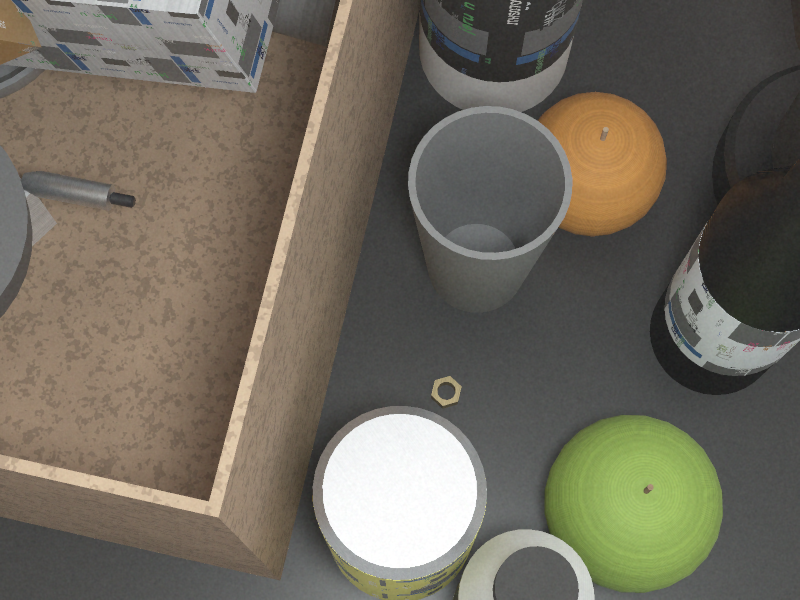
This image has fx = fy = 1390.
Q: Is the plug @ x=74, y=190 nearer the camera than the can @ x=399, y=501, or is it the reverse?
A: The can
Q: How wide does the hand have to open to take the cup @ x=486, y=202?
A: 6.5 cm
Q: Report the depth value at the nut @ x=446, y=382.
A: 65.4 cm
